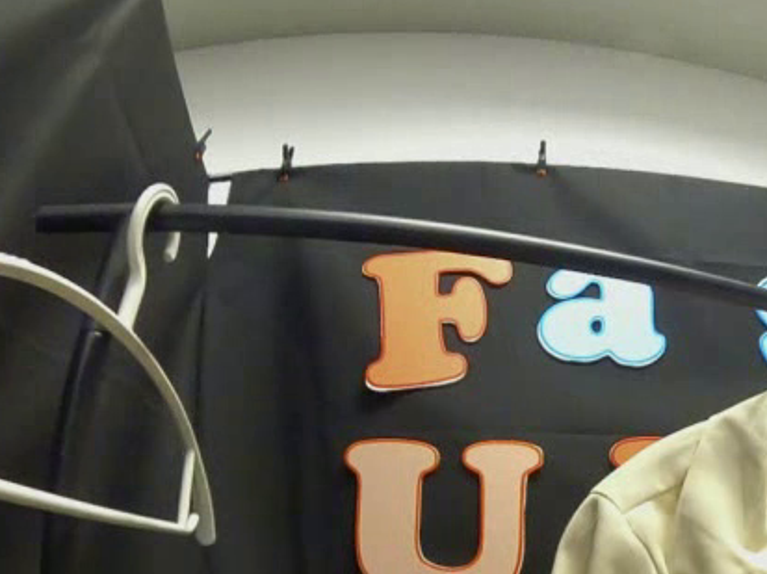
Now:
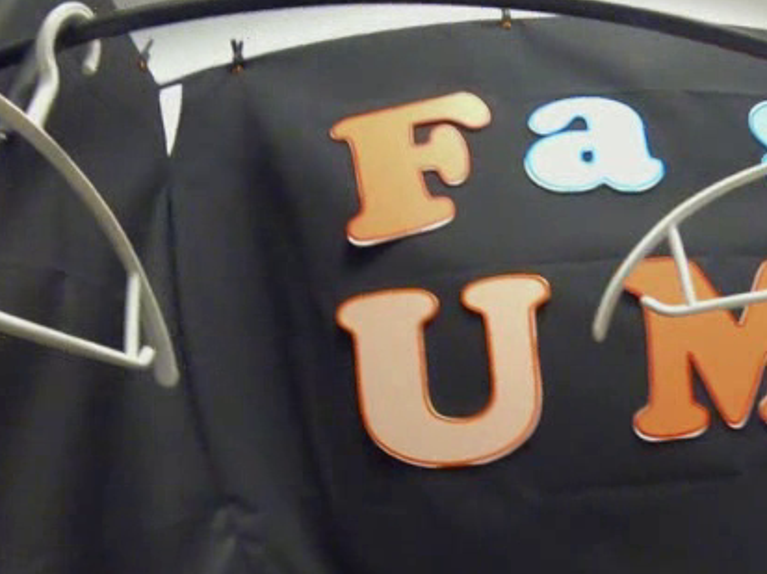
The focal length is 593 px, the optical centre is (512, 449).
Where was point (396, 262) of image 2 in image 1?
[407, 412]
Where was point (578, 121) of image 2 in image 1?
[592, 288]
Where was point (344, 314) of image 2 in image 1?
[351, 455]
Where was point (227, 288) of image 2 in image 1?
[247, 407]
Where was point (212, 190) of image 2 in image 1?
[244, 307]
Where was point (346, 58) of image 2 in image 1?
[386, 184]
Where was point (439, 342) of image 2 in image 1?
[435, 495]
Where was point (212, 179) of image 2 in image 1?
[245, 295]
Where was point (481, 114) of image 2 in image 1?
[504, 270]
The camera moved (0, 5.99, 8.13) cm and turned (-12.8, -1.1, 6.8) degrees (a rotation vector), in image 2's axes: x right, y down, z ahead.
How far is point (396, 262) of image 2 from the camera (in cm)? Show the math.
Same point in image 1: (407, 412)
Lens distortion: too large to triangulate
Estimated depth ≈ 90.9 cm
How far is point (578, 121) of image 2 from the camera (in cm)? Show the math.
Same point in image 1: (592, 288)
Lens distortion: too large to triangulate
Estimated depth ≈ 86.0 cm
